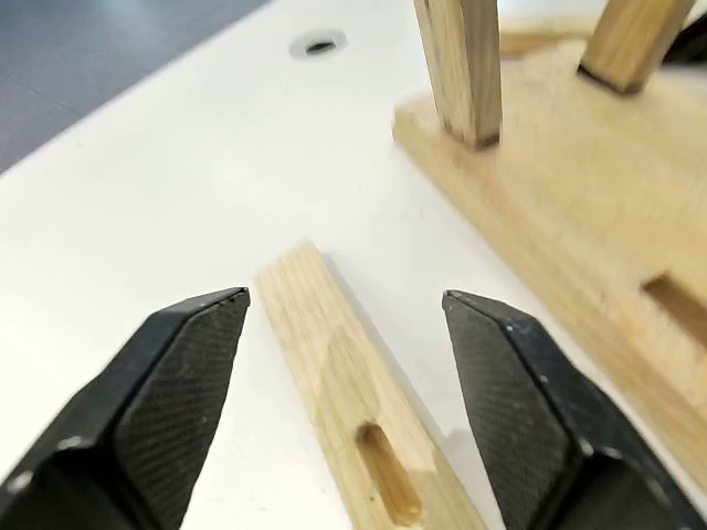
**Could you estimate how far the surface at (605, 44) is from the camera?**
About 17.9 centimeters.

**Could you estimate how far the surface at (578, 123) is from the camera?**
About 18.2 centimeters.

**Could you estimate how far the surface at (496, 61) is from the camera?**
About 15.4 centimeters.

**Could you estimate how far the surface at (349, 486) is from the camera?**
About 11.7 centimeters.

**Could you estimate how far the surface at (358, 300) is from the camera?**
About 17.5 centimeters.

